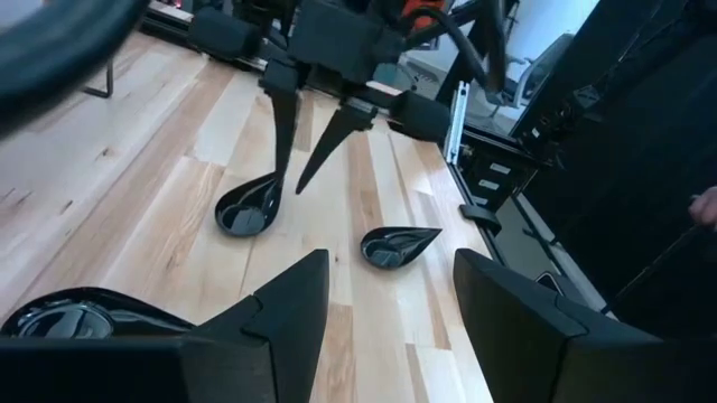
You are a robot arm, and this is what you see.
depth reading for pixel (584, 343)	5.6 centimeters
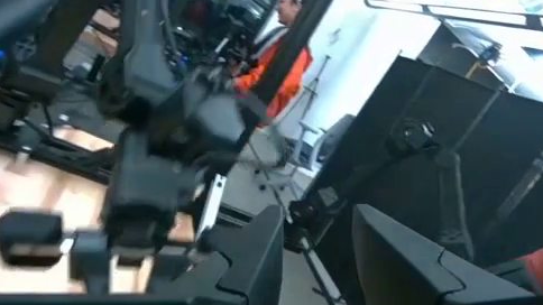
depth reading for pixel (352, 145)	291.5 centimeters
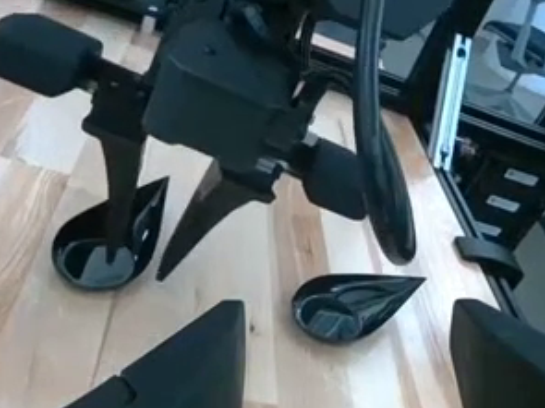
depth reading for pixel (296, 109)	23.1 centimeters
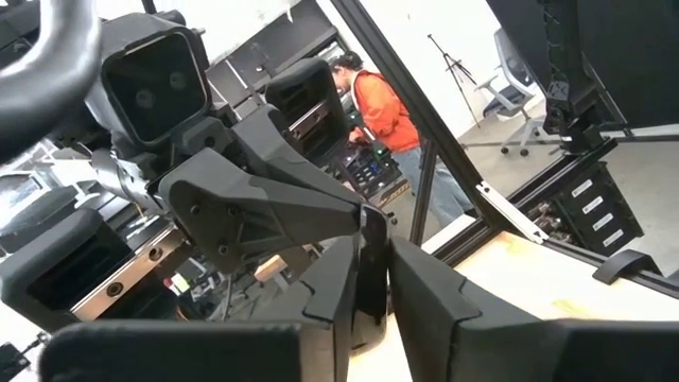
depth reading for pixel (641, 255)	41.6 centimeters
